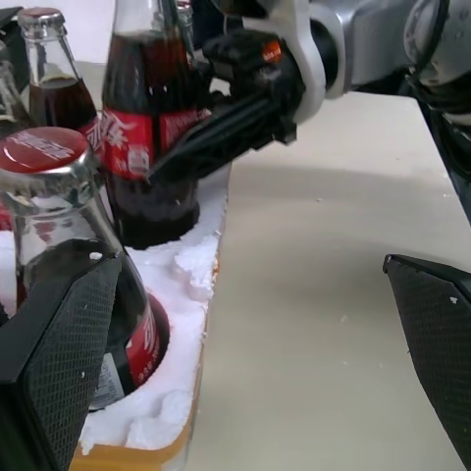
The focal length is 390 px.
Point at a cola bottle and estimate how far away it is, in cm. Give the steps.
Pixel: (151, 80)
Opposite edges: (101, 124), (194, 124)
Apparent size = 194 - 101 = 93 px
Actual size ≈ 4.8 cm
Depth = focal length × actual size / apparent size = 390 × 4.8 / 93 = 20.1 cm
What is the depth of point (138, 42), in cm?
18.1
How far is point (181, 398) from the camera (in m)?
0.139
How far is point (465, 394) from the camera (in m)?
0.069
